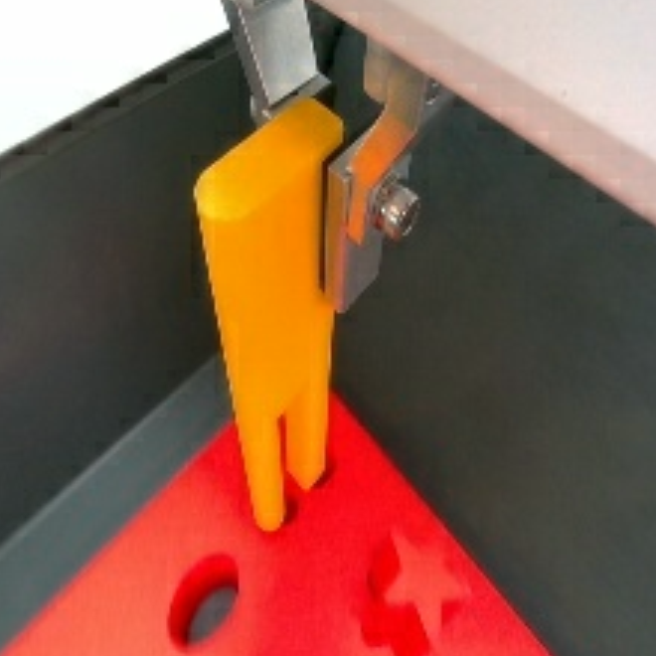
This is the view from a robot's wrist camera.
In this picture, how far from the camera is the spot at pixel x=368, y=222 (centimetres)? A rough figure will do.
12cm.
what depth is the spot at pixel x=633, y=365 at
[centimetres] A rough figure will do.
23cm.
Which object has the greater depth, the spot at pixel x=138, y=556 or the spot at pixel x=499, y=314?
The spot at pixel x=499, y=314.
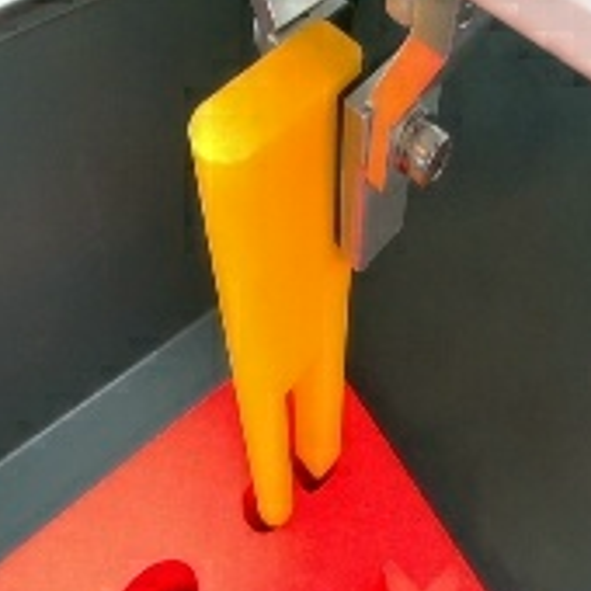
In this picture, how far from the camera is the spot at pixel x=29, y=43 (centimetres)? A rough figure will do.
22cm.
what depth is the spot at pixel x=488, y=126 at
[centimetres] A rough figure will do.
24cm.
Which object has the greater depth, the spot at pixel x=384, y=137 or the spot at pixel x=488, y=269?
The spot at pixel x=488, y=269.
